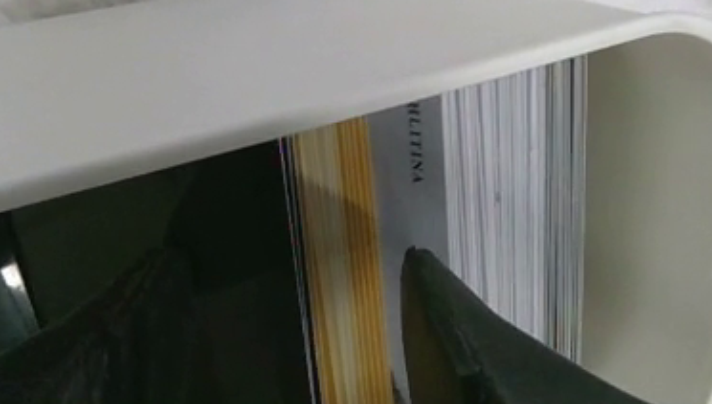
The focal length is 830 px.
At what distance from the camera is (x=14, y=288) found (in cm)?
15.9

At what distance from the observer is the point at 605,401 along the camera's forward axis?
8.1 centimetres

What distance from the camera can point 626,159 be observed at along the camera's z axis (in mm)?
152

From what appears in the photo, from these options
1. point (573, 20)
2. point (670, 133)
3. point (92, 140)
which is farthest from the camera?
point (670, 133)

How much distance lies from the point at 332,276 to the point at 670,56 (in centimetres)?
6.9

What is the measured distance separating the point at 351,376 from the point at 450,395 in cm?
7.5

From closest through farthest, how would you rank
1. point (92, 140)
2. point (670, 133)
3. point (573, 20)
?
1. point (92, 140)
2. point (573, 20)
3. point (670, 133)

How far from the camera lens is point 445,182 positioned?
0.481 feet

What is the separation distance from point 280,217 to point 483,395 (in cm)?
6.7

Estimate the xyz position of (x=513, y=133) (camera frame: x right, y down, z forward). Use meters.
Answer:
(0.028, -0.012, 0.147)

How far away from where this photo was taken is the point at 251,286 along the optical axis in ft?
0.489

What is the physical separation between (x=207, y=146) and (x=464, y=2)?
0.064 meters

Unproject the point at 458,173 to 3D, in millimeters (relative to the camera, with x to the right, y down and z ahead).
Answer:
(18, -5, 147)

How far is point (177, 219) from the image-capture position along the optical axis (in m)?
0.147

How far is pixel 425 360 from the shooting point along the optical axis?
0.355 ft

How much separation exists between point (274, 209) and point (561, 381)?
6.8cm

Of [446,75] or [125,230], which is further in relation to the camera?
[125,230]

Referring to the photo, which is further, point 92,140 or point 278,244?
point 278,244

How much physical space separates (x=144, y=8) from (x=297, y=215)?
49 millimetres

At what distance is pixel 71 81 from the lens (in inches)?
4.43

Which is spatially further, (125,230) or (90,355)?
(125,230)

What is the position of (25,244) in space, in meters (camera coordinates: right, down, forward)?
(-0.062, 0.008, 0.155)

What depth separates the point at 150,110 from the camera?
10.0cm
